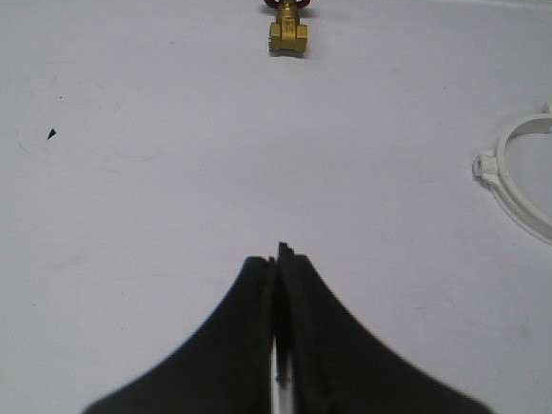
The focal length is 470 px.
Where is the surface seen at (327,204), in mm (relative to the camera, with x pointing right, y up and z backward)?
(40, 2, -360)

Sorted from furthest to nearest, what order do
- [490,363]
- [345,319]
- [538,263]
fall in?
[538,263], [490,363], [345,319]

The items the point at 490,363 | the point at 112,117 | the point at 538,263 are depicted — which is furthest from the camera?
the point at 112,117

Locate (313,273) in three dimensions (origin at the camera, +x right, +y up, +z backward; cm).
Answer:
(0.9, -1.6, -11.5)

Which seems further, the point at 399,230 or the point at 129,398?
the point at 399,230

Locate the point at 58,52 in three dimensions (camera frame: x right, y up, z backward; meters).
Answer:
(-0.193, 0.137, -0.409)

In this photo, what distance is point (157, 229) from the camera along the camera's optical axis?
1.100ft

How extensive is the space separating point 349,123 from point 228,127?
105 millimetres

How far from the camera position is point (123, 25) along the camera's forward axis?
0.435 metres

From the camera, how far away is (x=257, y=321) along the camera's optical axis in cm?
9.0

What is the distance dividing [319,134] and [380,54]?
0.123m

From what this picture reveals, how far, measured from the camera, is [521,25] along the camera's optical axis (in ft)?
1.598

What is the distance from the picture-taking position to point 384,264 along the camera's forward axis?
0.340 meters

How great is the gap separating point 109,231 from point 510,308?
0.285m

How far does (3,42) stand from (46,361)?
0.287 m

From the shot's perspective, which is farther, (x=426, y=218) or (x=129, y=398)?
(x=426, y=218)

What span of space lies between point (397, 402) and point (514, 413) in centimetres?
28.7

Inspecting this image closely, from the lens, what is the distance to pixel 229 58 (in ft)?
1.404

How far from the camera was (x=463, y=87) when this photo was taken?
437mm

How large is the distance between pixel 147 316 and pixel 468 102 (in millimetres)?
332

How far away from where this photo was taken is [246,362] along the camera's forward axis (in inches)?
2.93

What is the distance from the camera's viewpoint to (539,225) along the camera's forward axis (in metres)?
0.356

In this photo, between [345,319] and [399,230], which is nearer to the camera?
[345,319]
